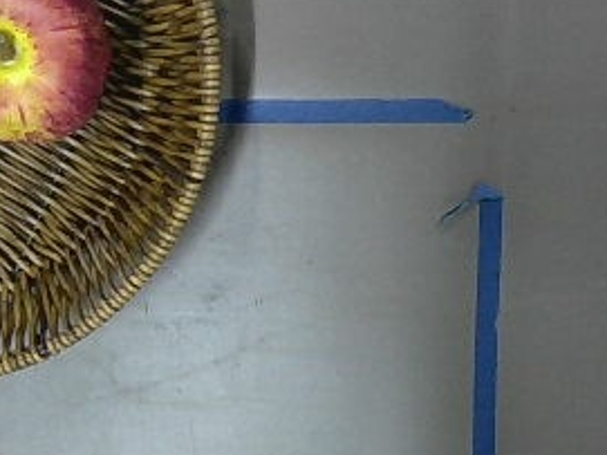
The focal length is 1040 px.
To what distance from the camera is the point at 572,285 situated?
44.3cm

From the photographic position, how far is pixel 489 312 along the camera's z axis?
44.7cm

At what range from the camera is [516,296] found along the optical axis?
1.460 ft

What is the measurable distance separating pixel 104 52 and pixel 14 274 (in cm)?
11.6

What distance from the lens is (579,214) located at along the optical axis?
43.9 cm

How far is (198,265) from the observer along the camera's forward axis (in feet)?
1.485

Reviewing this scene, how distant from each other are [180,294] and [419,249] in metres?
0.106

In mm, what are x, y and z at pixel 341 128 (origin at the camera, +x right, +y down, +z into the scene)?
(16, -41, 441)

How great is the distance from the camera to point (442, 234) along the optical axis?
0.444 meters

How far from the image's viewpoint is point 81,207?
17.67 inches

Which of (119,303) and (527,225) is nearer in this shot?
(119,303)

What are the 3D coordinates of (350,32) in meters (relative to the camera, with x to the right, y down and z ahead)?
(0.020, -0.080, 0.436)

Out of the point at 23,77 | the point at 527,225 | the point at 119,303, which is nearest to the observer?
the point at 23,77

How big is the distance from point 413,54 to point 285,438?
0.577 ft

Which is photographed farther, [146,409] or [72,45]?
[146,409]

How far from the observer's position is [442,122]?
17.26 inches

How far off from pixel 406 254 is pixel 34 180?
16.2 centimetres

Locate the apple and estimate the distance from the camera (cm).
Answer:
(12, 48), 37.8 cm
